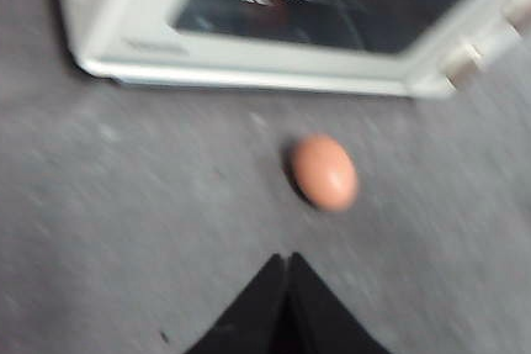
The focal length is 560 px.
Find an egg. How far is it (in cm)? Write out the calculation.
Position in the image: (323, 173)
Edges: (307, 137), (343, 210)
Size in pixels = sqrt((343 - 307)^2 + (210 - 137)^2) = 81 px
Physical size ≈ 6.2 cm
Distance from the camera = focal length * physical size / size in pixels = 560 * 6.2 / 81 = 42.9 cm
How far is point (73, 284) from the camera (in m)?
0.30
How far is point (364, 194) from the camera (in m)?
0.47
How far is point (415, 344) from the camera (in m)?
0.41
